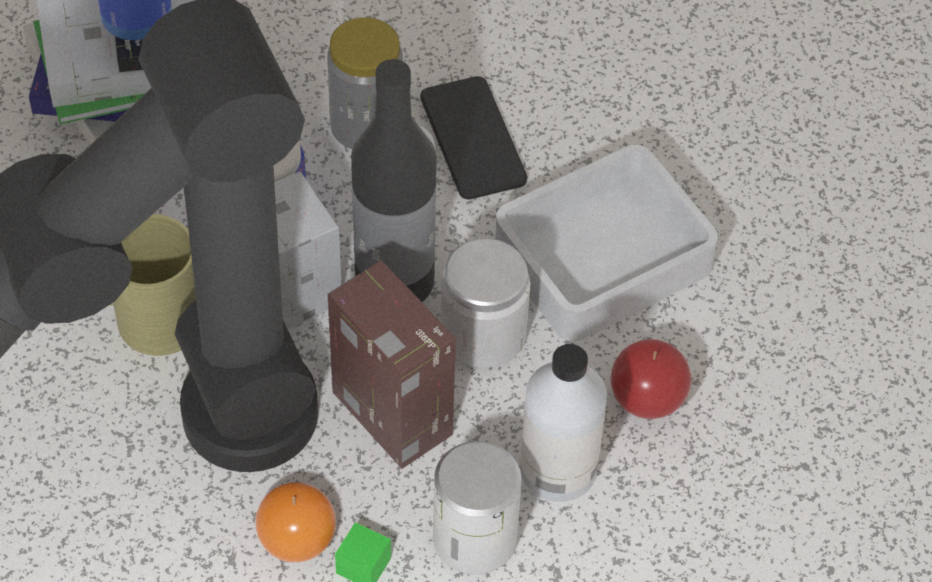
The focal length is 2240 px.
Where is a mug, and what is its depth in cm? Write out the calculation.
Location: (159, 302)
Edge pixels: (143, 353), (169, 216)
Apparent size = sqrt((169 - 143)^2 + (353 - 216)^2) = 139 px
Physical size: about 13.3 cm
Distance from the camera = focal length * physical size / apparent size = 2240 * 13.3 / 139 = 214.3 cm
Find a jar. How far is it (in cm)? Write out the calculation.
Location: (486, 302)
Edge pixels: (482, 367), (487, 239)
Apparent size = sqrt((487 - 482)^2 + (367 - 239)^2) = 128 px
Physical size: about 12.2 cm
Distance from the camera = focal length * physical size / apparent size = 2240 * 12.2 / 128 = 213.5 cm
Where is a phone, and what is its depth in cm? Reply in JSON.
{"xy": [473, 137], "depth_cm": 223.5}
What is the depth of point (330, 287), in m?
2.092
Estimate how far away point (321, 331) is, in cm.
210.6
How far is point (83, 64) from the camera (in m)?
2.160
